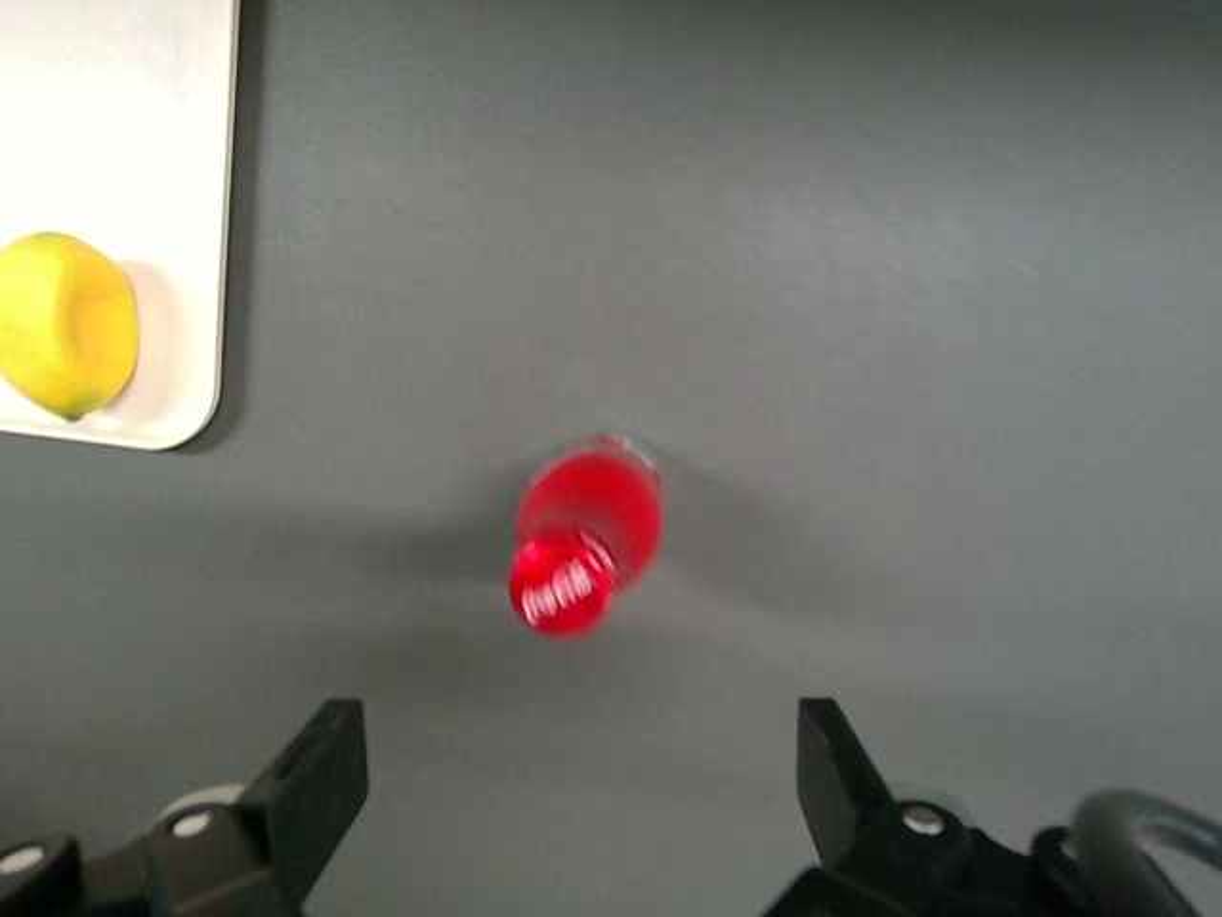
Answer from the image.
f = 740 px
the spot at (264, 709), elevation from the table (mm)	0
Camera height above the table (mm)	348
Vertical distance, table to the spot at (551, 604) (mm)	171
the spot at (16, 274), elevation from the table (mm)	48
